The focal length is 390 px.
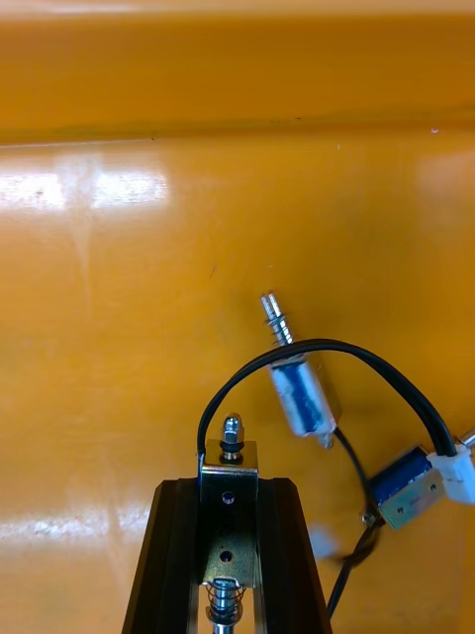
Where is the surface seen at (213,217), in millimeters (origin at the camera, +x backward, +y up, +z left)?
(-137, 32, 5)

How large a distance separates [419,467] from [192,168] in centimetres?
14.0

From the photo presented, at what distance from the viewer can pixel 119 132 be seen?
12.5cm

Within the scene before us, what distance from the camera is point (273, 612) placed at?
0.214 feet

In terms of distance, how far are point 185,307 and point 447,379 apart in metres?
0.108

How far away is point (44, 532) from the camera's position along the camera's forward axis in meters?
0.159

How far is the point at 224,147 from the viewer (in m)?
0.132

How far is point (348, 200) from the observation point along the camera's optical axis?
13.8 centimetres

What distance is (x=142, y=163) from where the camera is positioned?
132 millimetres

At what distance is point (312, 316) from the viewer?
0.479ft

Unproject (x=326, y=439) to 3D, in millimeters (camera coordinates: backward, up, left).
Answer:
(-156, -53, -39)

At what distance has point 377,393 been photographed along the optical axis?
153 mm

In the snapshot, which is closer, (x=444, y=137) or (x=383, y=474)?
(x=444, y=137)

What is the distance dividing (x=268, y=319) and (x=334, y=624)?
14.9 cm

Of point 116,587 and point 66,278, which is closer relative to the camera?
point 66,278
